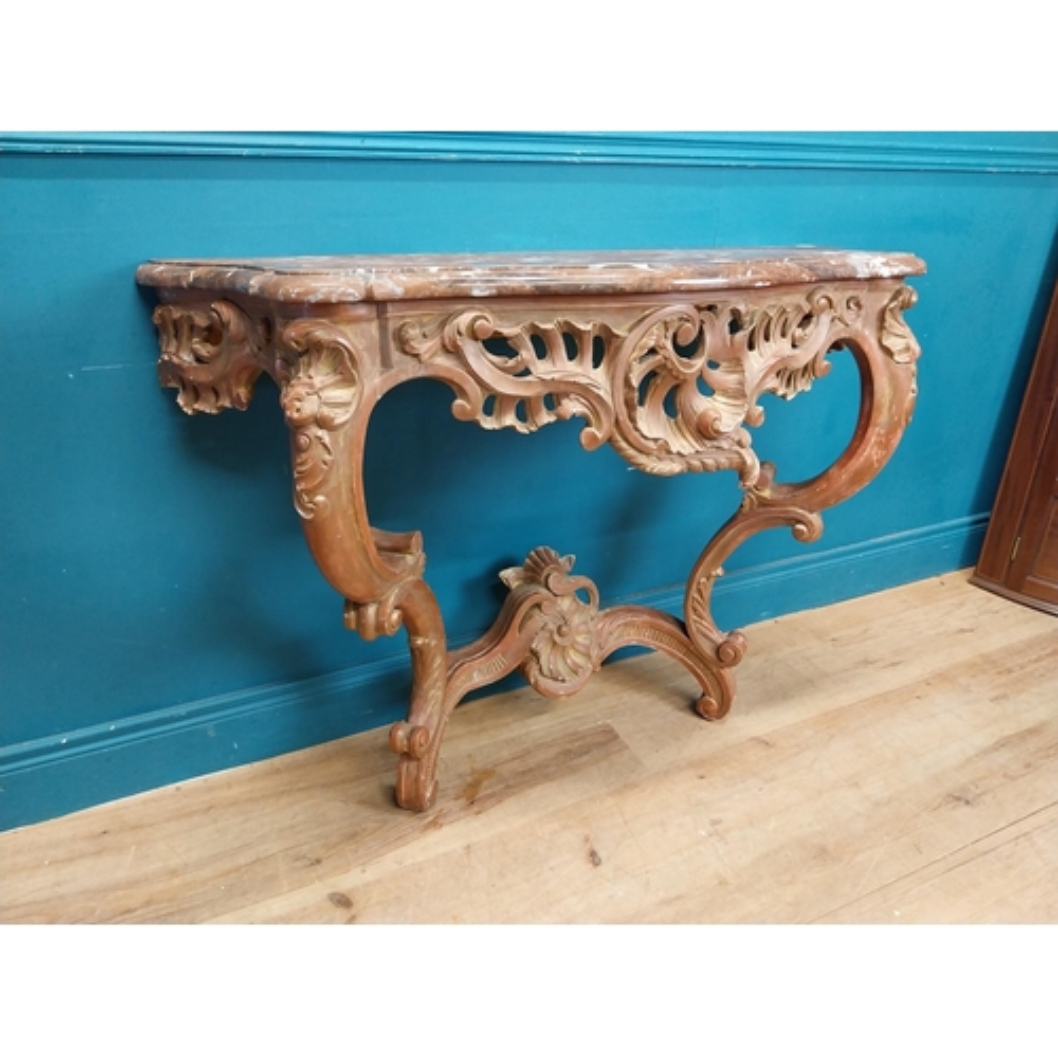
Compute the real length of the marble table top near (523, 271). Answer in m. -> around 1.400 m
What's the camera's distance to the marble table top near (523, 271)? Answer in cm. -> The marble table top near (523, 271) sits about 202.4 cm away.
